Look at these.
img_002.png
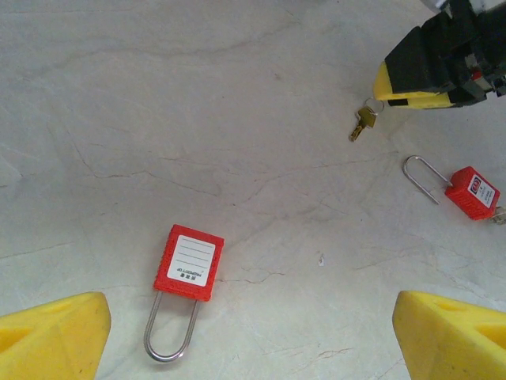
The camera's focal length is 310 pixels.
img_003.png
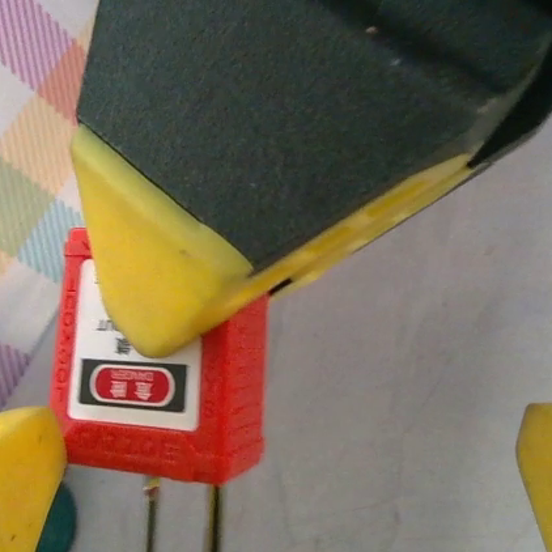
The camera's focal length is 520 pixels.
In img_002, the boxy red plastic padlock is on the right.
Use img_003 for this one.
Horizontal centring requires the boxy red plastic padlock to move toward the right.
